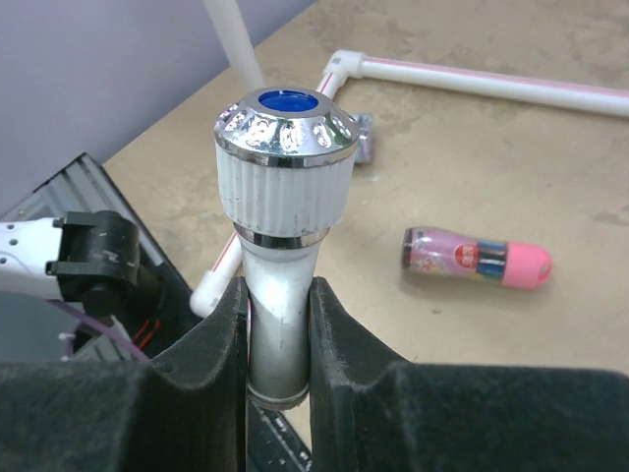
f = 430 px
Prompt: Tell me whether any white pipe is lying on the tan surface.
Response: Yes, there is white pipe lying on the tan surface.

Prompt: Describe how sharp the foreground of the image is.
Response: The foreground is reasonably clear, though the image is slightly soft overall.

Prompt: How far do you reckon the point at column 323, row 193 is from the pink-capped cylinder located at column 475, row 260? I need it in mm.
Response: 333

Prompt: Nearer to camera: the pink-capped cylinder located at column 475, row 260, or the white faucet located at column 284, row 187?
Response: white faucet

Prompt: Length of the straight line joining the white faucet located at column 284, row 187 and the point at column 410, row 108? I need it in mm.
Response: 495

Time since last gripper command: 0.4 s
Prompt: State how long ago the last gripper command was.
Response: 0.4 s

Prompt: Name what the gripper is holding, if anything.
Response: A white and chrome faucet-like object

